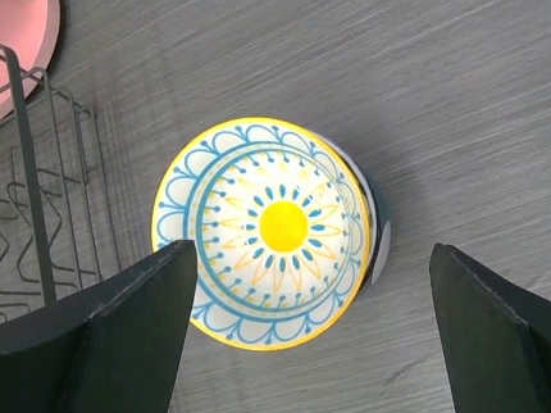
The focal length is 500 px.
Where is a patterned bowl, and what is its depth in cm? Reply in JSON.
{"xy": [273, 212], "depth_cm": 30.4}
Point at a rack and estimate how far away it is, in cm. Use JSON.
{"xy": [12, 232], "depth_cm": 50.1}
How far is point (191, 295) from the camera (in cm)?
14.5
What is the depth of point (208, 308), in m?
0.28
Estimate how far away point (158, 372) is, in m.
0.12
